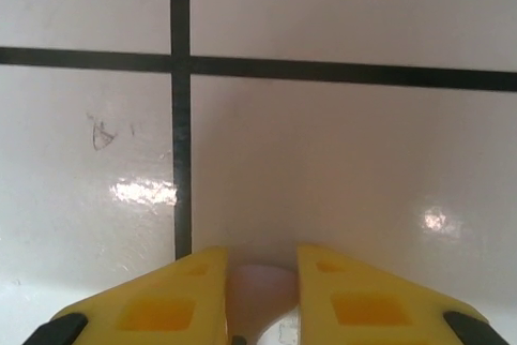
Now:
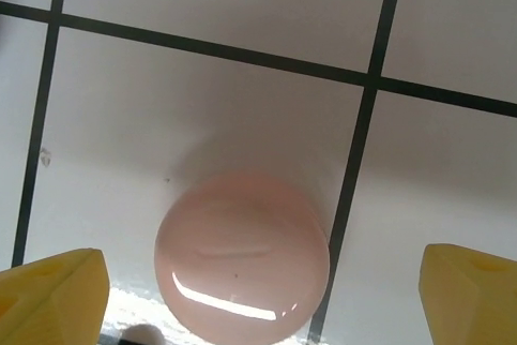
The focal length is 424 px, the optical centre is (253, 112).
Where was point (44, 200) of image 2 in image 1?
out of view
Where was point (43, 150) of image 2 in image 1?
out of view
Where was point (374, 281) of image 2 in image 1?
out of view
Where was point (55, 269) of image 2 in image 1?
on the gripper
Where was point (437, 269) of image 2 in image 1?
on the gripper
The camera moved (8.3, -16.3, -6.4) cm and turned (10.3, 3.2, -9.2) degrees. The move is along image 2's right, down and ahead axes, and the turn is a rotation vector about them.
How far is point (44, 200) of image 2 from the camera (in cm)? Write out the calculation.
In image 1: out of view, so can't triangulate
Depth: about 13.6 cm
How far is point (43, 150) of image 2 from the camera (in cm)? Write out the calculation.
In image 1: out of view, so can't triangulate
Depth: about 13.5 cm
